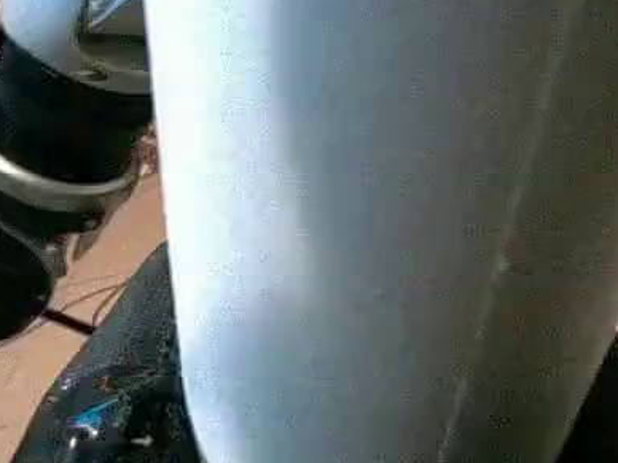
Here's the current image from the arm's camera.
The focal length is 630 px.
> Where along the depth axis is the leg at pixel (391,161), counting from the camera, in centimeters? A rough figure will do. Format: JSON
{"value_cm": 4}
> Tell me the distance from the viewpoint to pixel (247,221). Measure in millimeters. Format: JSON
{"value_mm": 51}
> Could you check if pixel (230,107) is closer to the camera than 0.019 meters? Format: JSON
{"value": false}
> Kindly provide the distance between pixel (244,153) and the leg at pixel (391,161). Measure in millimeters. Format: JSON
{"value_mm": 11}
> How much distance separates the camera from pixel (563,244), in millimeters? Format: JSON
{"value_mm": 49}
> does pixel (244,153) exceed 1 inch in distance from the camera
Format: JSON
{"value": true}
